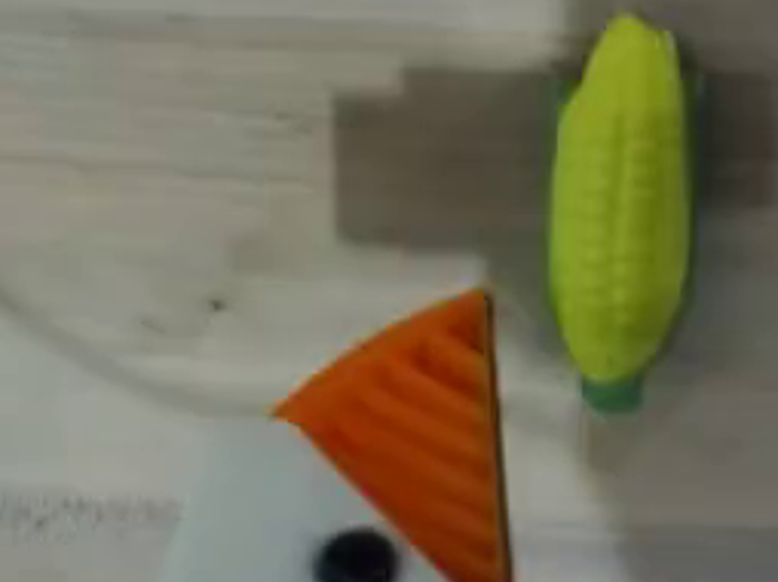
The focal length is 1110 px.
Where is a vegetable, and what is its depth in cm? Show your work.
Position in the image: (620, 197)
Edge pixels: (609, 412), (633, 17)
Size in pixels = √((633 − 609)² + (412 − 17)²) = 396 px
Actual size ≈ 9.6 cm
Distance from the camera = focal length × actual size / size in pixels = 1110 × 9.6 / 396 = 26.9 cm
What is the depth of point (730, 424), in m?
0.310
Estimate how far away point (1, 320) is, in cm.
30.2
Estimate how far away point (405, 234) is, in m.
0.288
